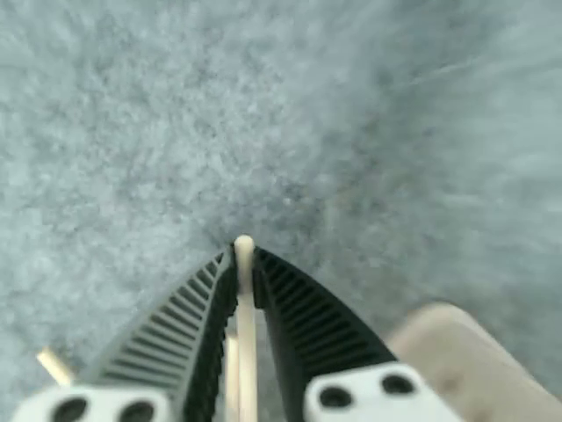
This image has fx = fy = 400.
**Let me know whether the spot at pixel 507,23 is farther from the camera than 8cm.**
yep

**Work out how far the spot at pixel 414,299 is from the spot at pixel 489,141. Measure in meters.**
Close to 0.060m.

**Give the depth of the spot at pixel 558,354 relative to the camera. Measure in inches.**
It's 6.5in away.

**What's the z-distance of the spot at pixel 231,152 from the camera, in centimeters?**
The spot at pixel 231,152 sits about 12.4cm away.

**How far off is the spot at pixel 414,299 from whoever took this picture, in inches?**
5.8in.

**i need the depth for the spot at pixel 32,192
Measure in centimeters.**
12.0cm.

